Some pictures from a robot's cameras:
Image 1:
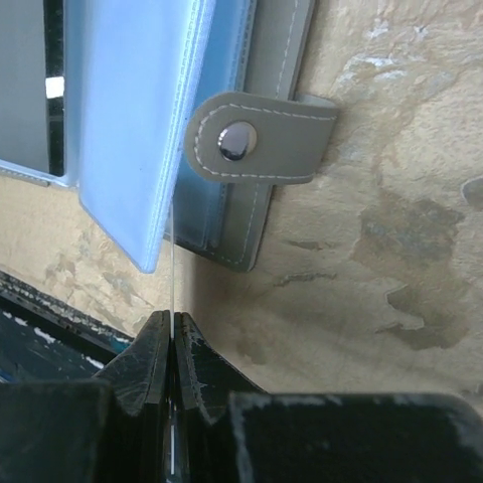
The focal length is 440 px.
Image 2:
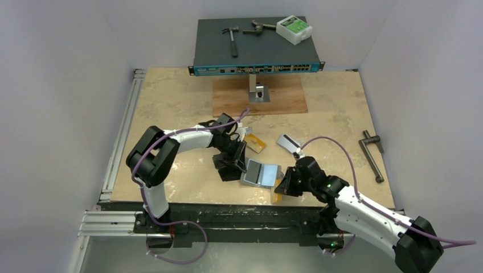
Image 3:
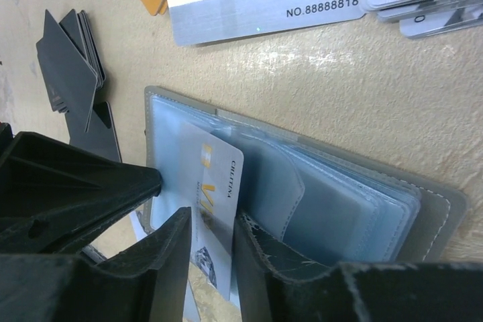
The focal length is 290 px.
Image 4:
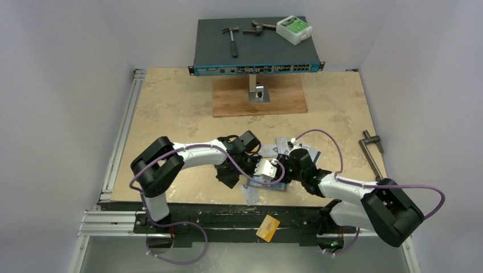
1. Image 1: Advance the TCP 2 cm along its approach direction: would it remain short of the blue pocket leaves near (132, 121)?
yes
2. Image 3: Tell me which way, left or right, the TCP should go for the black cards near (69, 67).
left
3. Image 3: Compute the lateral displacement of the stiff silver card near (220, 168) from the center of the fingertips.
right by 0.4 cm
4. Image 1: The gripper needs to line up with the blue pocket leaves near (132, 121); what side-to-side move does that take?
left by 1.3 cm
